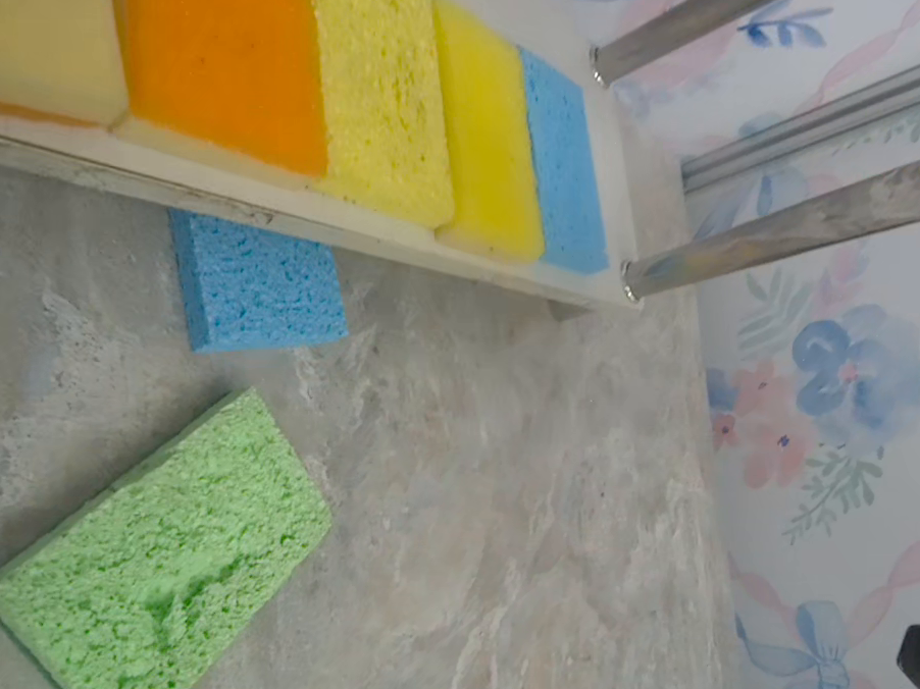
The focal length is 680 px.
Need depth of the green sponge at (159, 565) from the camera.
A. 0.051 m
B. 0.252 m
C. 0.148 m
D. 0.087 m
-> B. 0.252 m
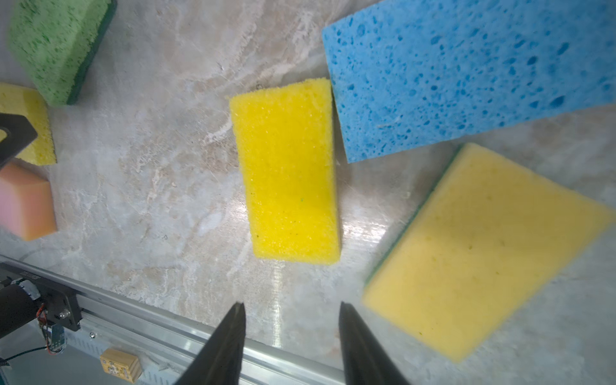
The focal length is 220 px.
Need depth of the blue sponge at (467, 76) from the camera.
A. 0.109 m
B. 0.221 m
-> A. 0.109 m
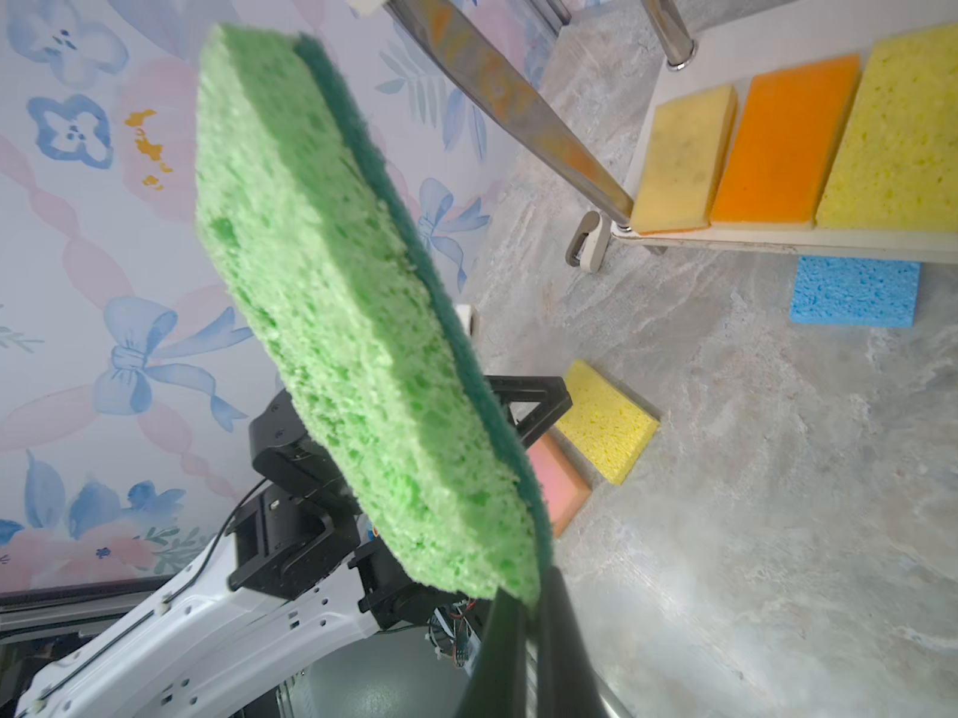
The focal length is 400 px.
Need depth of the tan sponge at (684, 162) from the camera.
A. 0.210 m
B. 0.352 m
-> B. 0.352 m
